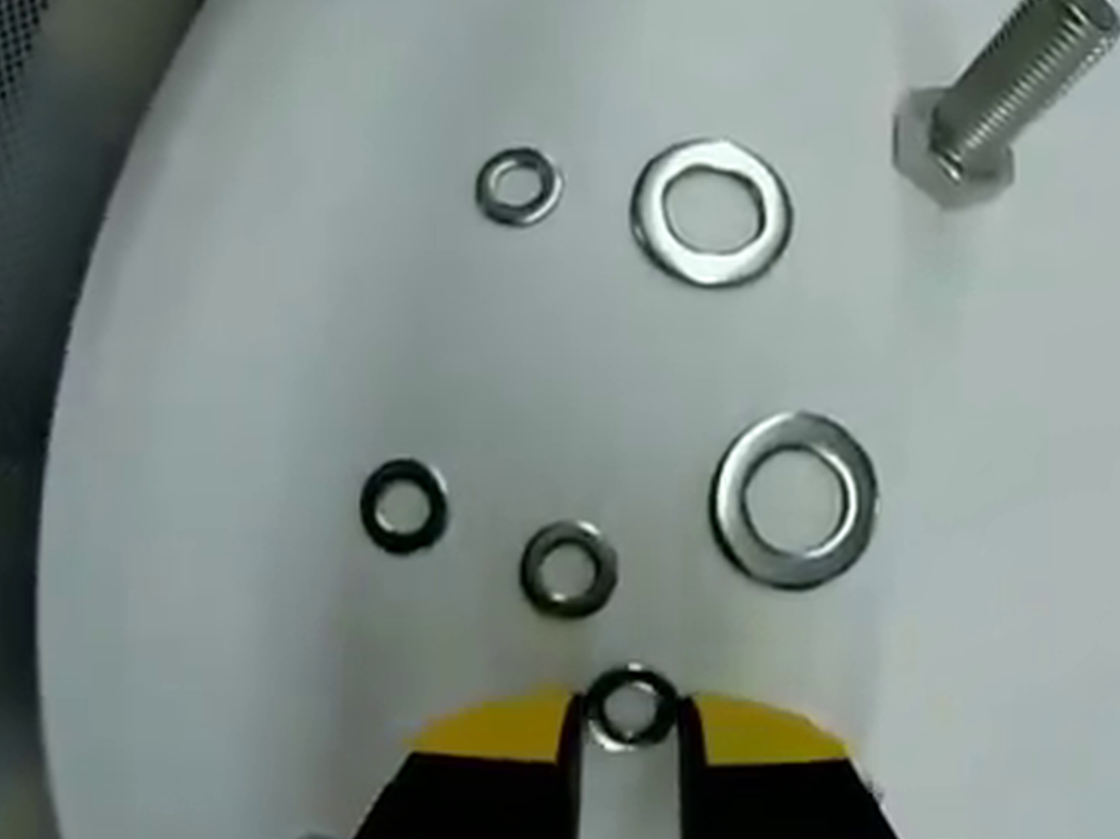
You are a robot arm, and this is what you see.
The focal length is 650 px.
Considering only the image's vertical axis, the way the small washer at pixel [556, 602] lies from the large bolt is down.
For the large bolt to get to the small washer, it must be dragged across the image to the left.
